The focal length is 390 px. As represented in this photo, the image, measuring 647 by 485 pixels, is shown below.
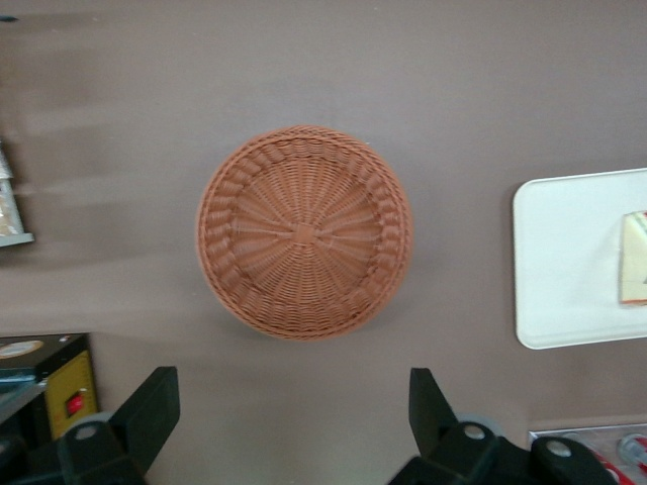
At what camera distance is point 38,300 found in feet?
1.93

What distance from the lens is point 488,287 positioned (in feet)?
1.99

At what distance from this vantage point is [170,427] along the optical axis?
140mm

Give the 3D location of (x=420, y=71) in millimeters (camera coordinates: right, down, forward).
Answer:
(133, -251, 554)

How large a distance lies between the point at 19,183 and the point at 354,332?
0.54 metres

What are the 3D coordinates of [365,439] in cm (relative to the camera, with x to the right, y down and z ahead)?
(6.4, 31.3, 64.0)

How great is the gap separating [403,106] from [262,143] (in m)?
0.21

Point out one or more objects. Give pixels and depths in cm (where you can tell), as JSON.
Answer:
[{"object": "sandwich", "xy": [636, 274]}, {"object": "basket", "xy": [304, 232], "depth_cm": 57.1}]

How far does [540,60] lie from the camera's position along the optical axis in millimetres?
556

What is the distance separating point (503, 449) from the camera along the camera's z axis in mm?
102

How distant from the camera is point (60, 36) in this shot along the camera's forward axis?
535 mm

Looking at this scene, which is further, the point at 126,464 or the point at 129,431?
the point at 129,431

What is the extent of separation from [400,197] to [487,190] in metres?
0.16

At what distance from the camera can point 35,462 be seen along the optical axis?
0.328 ft

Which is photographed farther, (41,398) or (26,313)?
(26,313)

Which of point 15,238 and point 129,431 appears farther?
point 15,238

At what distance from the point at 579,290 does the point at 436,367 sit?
254 millimetres

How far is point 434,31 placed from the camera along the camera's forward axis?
0.55m
